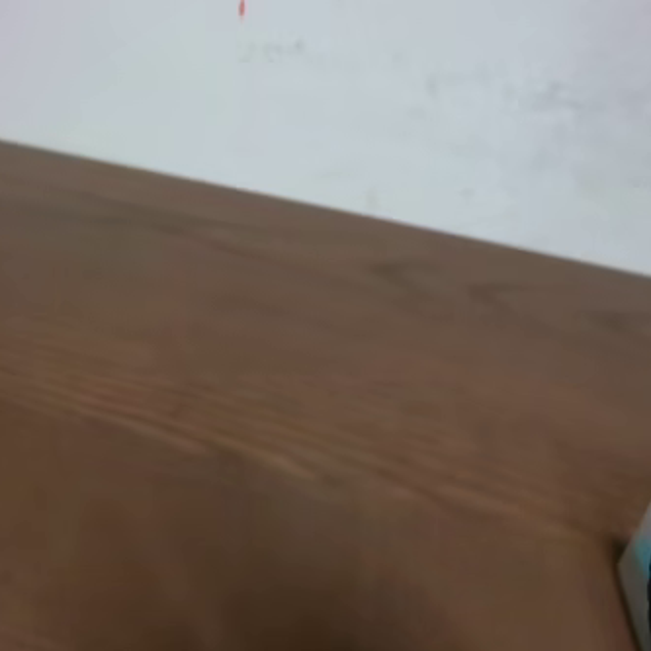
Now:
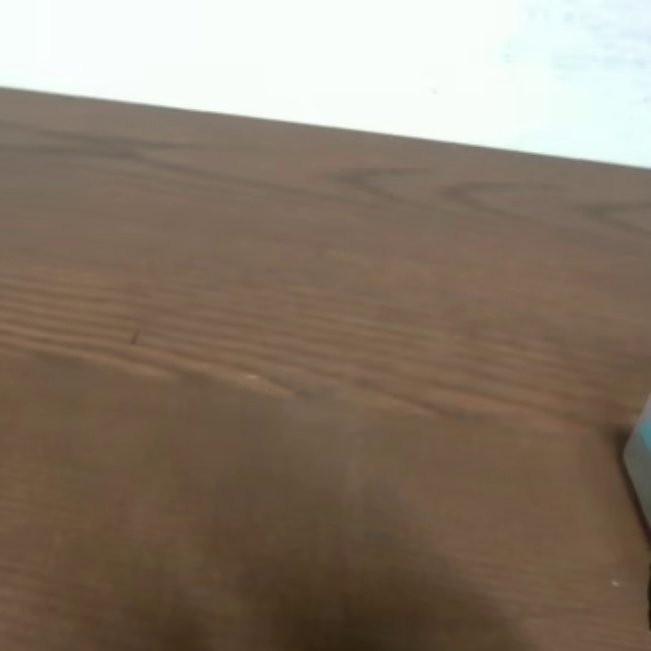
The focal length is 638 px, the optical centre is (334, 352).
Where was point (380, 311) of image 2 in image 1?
[402, 404]
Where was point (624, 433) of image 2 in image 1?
[620, 544]
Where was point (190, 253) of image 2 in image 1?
[232, 332]
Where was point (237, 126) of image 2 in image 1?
[282, 209]
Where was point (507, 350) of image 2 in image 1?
[517, 452]
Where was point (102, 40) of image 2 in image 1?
[167, 124]
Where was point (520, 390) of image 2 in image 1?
[527, 492]
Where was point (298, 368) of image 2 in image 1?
[323, 453]
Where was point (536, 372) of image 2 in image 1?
[543, 475]
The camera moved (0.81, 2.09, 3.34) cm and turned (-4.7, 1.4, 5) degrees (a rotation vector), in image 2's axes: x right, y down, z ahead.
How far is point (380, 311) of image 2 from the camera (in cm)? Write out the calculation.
Same point in image 1: (402, 404)
Lens distortion: small
Without the rotation = (402, 404) rotated by (4.7, -1.4, -5) degrees = (388, 346)
Disparity in y = 346 - 311 = 35 px
Pixels from centre = 346 - 352 = -6 px
Depth = (focal length * move down - pixels from centre * move ahead) / disparity = (638 * 2.09 - (-6) * 3.34) / 35 = (1333.42 - (-20.04)) / 35 = 1353.46 / 35 = 38.7 cm
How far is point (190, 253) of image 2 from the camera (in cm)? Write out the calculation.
Same point in image 1: (232, 332)
Lens distortion: small
Without the rotation = (232, 332) rotated by (4.7, -1.4, -5) degrees = (212, 289)
Disparity in y = 289 - 253 = 36 px
Pixels from centre = 289 - 352 = -63 px
Depth = (focal length * move down - pixels from centre * move ahead) / disparity = (638 * 2.09 - (-63) * 3.34) / 36 = (1333.42 - (-210.42)) / 36 = 1543.84 / 36 = 42.9 cm
